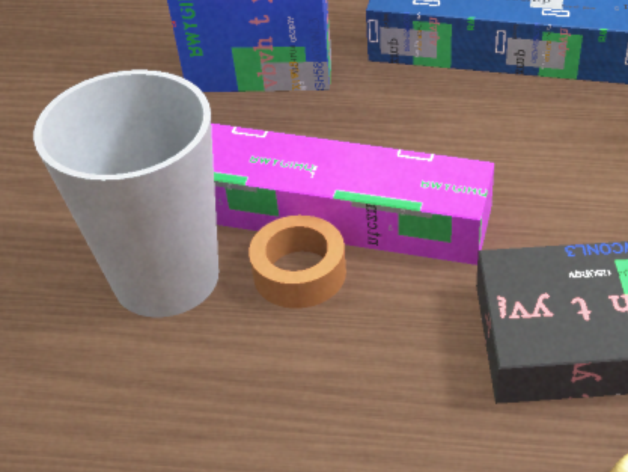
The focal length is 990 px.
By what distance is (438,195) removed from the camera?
508 millimetres

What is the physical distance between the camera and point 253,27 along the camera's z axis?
0.604m

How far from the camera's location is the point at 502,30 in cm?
61.2

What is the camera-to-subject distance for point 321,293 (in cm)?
50.4

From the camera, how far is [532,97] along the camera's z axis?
616 millimetres
